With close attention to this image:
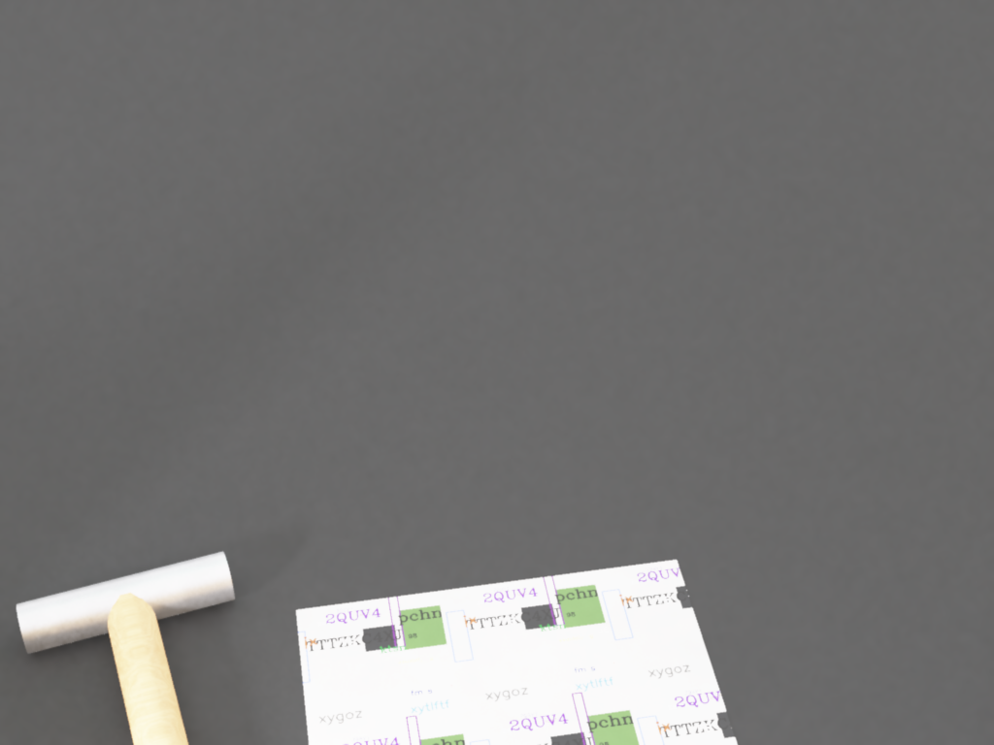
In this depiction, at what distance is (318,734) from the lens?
0.840 meters

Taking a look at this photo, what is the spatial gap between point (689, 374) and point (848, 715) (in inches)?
10.48

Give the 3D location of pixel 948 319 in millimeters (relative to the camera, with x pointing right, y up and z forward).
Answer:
(291, 34, 1078)

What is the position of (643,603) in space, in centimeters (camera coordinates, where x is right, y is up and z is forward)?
(7.9, -12.5, 90.2)

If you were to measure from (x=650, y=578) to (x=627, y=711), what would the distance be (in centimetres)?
9.1

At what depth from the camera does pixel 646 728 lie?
0.841 meters

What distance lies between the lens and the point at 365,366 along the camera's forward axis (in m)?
1.051

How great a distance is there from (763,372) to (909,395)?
0.089 meters

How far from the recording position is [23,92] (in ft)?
4.251

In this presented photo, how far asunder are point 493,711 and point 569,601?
83 millimetres

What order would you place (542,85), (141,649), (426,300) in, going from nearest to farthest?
1. (141,649)
2. (426,300)
3. (542,85)

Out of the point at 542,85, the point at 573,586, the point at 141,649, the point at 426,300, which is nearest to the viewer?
the point at 141,649

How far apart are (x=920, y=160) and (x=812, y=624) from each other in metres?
0.454

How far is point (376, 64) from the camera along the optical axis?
1321mm

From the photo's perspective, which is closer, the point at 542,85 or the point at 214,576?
the point at 214,576

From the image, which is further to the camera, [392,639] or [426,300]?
[426,300]

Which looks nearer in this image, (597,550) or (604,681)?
(604,681)

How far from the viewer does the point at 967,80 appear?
129.4 centimetres

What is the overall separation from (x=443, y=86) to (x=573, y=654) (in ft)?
1.849

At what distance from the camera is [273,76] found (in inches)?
51.56

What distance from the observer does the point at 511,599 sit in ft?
2.971

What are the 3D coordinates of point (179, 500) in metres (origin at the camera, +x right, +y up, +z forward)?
(-0.183, -0.074, 0.965)

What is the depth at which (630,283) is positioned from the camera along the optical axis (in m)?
1.110
